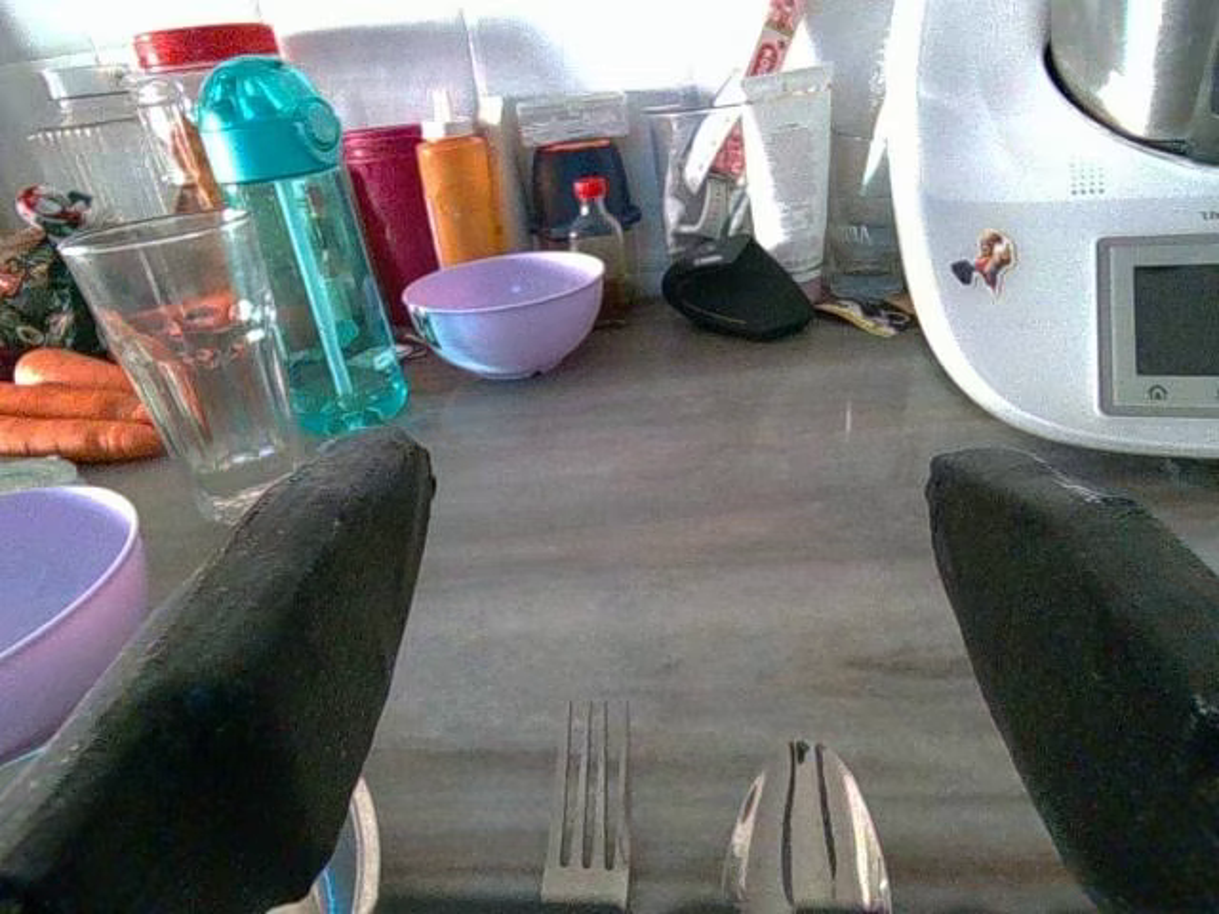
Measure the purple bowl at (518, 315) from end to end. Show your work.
Physical size ~ 11.7 cm
Edges: (420, 332), (598, 302)
Size in the image = sqrt((598 - 420)**2 + (332 - 302)**2) = 181 px
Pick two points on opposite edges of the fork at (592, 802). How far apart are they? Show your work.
Physical size ~ 2.1 cm
Edges: (553, 798), (627, 807)
Size in the image = sqrt((627 - 553)**2 + (807 - 798)**2) = 75 px
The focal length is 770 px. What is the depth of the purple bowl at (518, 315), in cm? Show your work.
Depth = focal length * physical size / size in the image = 770 * 11.7 / 181 = 49.8 cm
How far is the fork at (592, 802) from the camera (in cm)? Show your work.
Depth = focal length * physical size / size in the image = 770 * 2.1 / 75 = 21.6 cm
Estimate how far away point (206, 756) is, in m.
0.06
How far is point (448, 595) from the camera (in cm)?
31.7
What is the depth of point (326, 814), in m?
0.07
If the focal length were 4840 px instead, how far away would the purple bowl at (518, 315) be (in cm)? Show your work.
Depth = focal length * physical size / size in the image = 4840 * 11.7 / 181 = 312.9 cm
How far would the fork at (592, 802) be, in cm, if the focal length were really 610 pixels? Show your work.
Depth = focal length * physical size / size in the image = 610 * 2.1 / 75 = 17.1 cm
